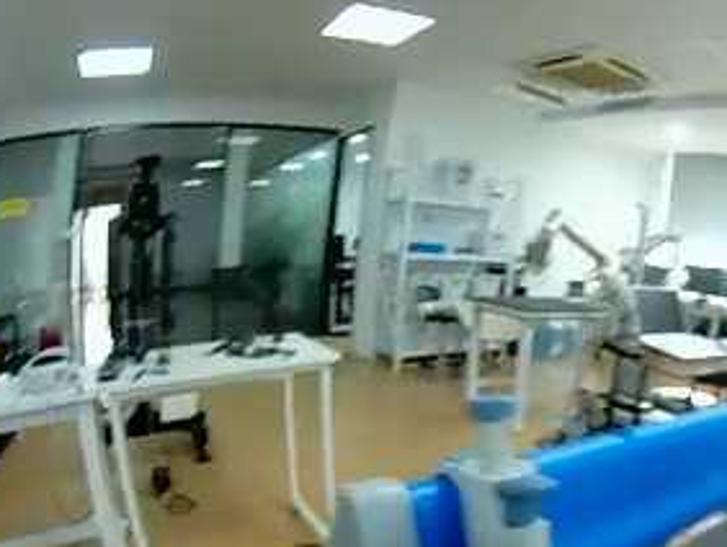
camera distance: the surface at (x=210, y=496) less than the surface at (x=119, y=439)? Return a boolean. False
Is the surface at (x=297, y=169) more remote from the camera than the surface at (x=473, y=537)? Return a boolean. True
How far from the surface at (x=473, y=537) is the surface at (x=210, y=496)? The direct distance between the surface at (x=210, y=496) and the surface at (x=473, y=537) works out to 2.48 metres.
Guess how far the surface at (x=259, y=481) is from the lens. The camera is separated from the surface at (x=259, y=481) by 2.52 metres.
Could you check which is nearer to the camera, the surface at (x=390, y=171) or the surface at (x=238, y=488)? Of the surface at (x=238, y=488) and the surface at (x=390, y=171), the one nearer the lens is the surface at (x=238, y=488).
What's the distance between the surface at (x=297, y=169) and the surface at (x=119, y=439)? The real-world distance between the surface at (x=297, y=169) and the surface at (x=119, y=439) is approximately 4.74 metres.
